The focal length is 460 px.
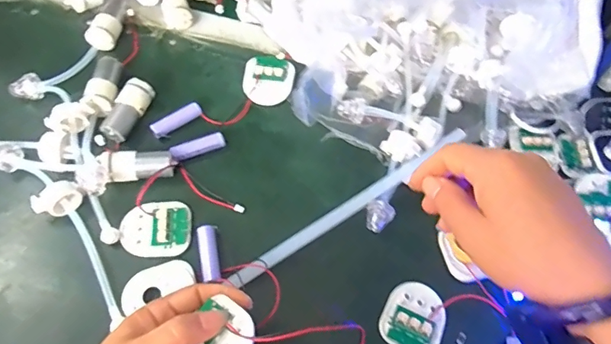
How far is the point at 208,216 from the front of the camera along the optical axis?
0.415 meters

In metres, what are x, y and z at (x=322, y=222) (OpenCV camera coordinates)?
(0.015, 0.044, 0.408)

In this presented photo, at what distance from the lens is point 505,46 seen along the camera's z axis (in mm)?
476

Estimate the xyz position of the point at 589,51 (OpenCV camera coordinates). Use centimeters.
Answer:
(27.9, -11.8, 45.2)

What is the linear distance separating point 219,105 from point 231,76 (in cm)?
3.8

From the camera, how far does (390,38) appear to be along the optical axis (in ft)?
1.568

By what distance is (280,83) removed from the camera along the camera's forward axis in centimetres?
49.0

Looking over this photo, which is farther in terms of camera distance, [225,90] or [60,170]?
[225,90]

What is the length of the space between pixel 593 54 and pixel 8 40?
60.1cm

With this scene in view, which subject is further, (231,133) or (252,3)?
(252,3)

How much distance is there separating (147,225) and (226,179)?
0.082m

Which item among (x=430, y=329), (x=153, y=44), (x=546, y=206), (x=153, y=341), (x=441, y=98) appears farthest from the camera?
(x=153, y=44)

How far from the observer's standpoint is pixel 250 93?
478 mm

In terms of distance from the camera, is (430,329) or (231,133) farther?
(231,133)

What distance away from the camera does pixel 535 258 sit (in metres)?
0.232

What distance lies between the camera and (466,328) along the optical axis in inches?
15.44

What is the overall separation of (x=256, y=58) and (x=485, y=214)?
32.3 centimetres

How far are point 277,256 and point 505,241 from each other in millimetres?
203

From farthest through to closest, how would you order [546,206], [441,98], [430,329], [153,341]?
[441,98]
[430,329]
[153,341]
[546,206]

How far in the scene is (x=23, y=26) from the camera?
0.509m

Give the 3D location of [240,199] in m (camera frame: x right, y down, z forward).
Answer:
(-0.060, 0.026, 0.430)

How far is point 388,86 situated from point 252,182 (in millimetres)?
162

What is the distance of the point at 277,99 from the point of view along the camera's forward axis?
483mm
